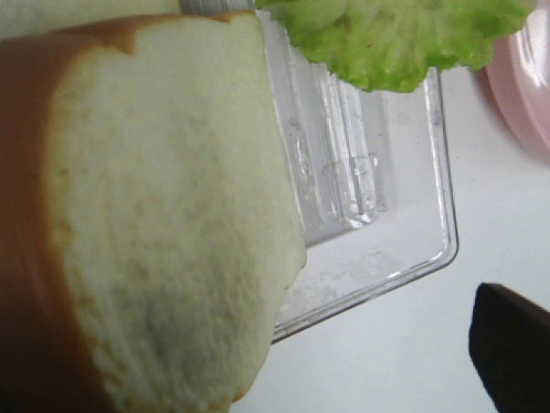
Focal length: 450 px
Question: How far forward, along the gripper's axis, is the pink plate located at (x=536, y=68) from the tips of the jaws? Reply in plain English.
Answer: Close to 14.9 centimetres.

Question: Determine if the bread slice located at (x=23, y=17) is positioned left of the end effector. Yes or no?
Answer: Yes.

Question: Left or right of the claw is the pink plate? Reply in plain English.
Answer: That's right.

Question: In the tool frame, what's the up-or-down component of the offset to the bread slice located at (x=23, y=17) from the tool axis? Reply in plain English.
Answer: Target offset 7.4 centimetres up.

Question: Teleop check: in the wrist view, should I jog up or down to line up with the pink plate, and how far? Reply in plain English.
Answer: Nudge it 5.1 centimetres up.

